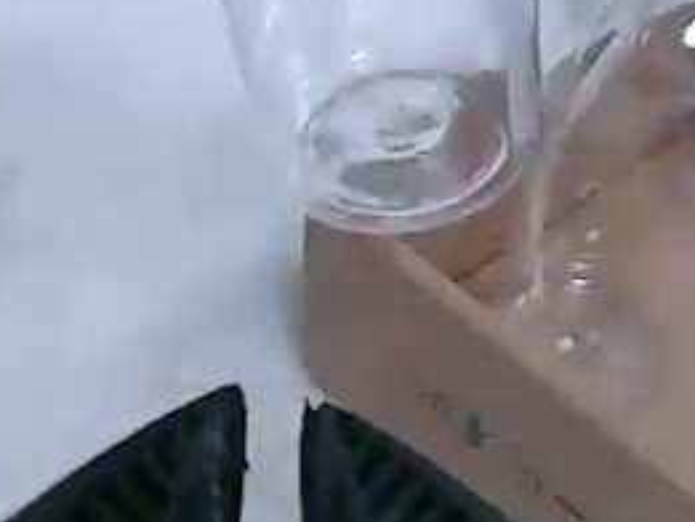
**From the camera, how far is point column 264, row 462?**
It's roughly 0.24 metres from the lens.

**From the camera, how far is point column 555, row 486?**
It's roughly 0.19 metres from the lens.

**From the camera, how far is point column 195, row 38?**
It's roughly 0.35 metres from the lens.

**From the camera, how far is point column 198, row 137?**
It's roughly 0.31 metres from the lens.

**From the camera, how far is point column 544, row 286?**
It's roughly 0.28 metres from the lens.

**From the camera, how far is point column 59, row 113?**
It's roughly 0.32 metres from the lens.

